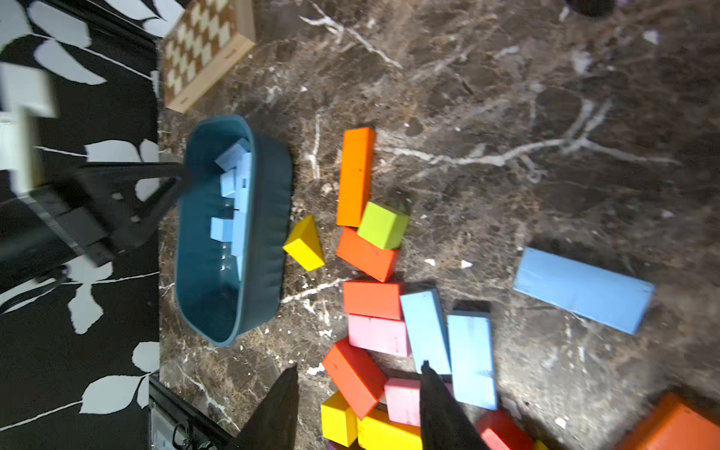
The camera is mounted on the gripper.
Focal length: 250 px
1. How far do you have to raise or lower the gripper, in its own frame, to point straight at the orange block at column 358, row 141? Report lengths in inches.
Up 2.0 in.
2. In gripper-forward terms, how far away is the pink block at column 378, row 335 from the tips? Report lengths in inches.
Around 4.1 in.
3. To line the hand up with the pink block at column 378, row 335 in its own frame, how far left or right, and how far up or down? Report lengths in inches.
Right 0.7 in and down 3.7 in.
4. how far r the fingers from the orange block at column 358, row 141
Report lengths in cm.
Around 19.9 cm.
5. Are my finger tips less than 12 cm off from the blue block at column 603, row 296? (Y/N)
N.
